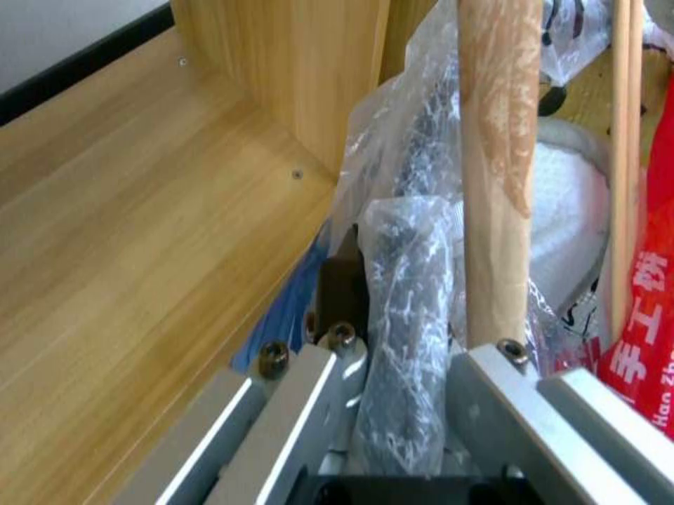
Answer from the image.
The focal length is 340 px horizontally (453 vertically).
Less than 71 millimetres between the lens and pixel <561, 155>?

No.

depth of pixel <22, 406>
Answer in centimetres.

31.4

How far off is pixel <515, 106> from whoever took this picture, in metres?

0.082

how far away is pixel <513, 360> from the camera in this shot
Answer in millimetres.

89

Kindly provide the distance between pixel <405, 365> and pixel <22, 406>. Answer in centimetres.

39.0

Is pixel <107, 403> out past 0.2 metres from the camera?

Yes.

